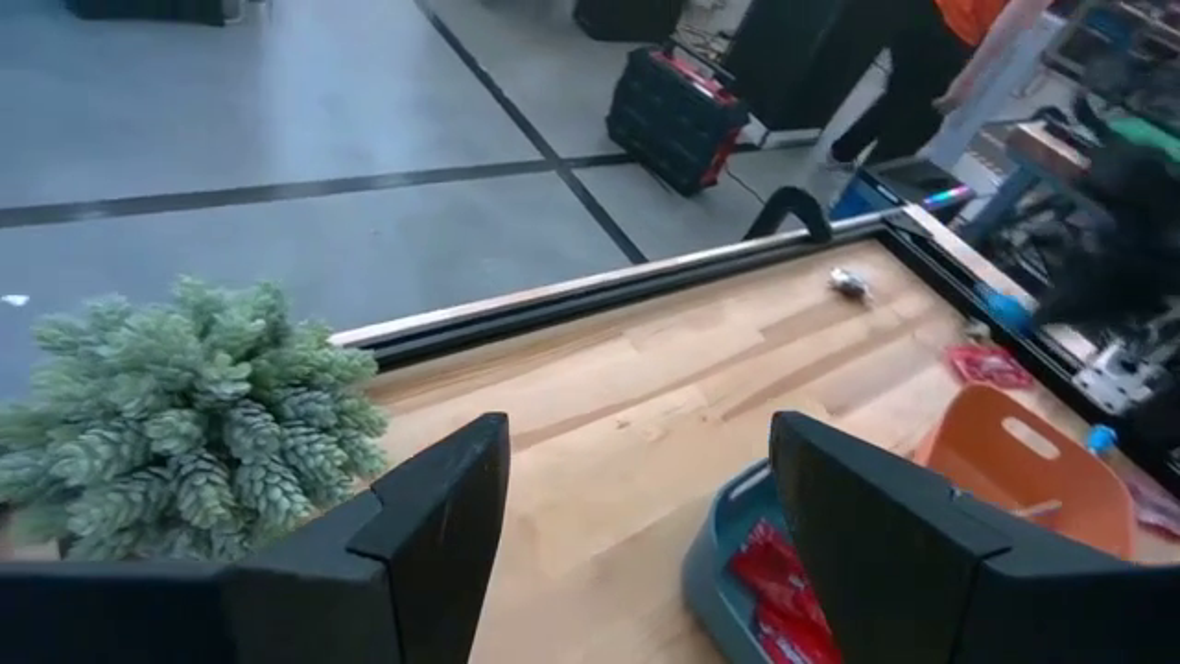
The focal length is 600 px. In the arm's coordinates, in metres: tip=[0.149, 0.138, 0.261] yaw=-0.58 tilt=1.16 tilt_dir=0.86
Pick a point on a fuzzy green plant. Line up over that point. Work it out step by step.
Fuzzy green plant: pixel (194, 426)
Spot straight below the gripper: below the image
Error right in the image ≈ -0.137 m
Error up in the image ≈ 0.079 m
Image right, in the arm's axes = (cos(yaw), sin(yaw)) = (cos(-0.58), sin(-0.58)) = (0.836, -0.548)
Image up, in the arm's axes = (-sin(yaw), cos(yaw)) = (0.548, 0.836)
Move = error right × image right + error up × image up = -0.137 × (0.836, -0.548) + 0.079 × (0.548, 0.836) = (-0.071, 0.141) m
Target = tip + move = (0.149, 0.138) + (-0.071, 0.141) = (0.078, 0.279) m
Length of the move = √((-0.071)² + 0.141²) = 0.158 m
Lined up before moving (within 0.02 m)? 0.158 ≥ 0.02, so no
